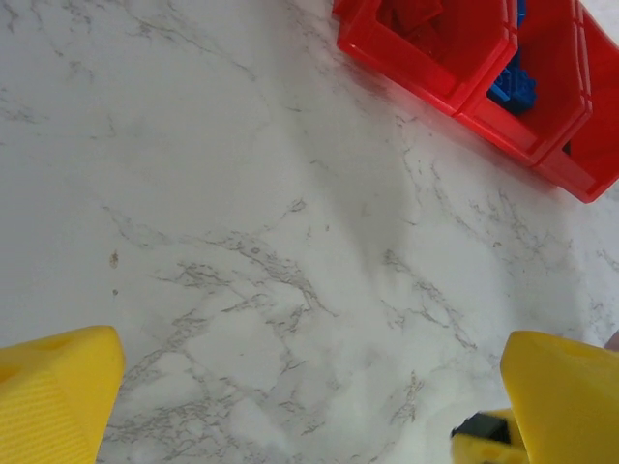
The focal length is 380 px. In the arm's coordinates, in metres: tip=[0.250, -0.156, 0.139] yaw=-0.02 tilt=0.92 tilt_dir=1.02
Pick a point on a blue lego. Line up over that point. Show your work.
Blue lego: at (513, 91)
Where the gripper would land: (177, 333)
Gap right in the image ≈ 0.287 m
Gap up in the image ≈ 0.228 m
Image right, in the arm's axes = (cos(yaw), sin(yaw)) = (cos(-0.02), sin(-0.02)) = (1.000, -0.020)
Image up, in the arm's axes = (-sin(yaw), cos(yaw)) = (0.020, 1.000)
Move = gap right × image right + gap up × image up = 0.287 × (1.000, -0.020) + 0.228 × (0.020, 1.000) = (0.292, 0.222) m
New position = tip + move = (0.250, -0.156) + (0.292, 0.222) = (0.542, 0.066) m
Length of the move = √(0.292² + 0.222²) = 0.367 m
Lined up to begin with (within 0.02 m)? 0.367 ≥ 0.02, so no
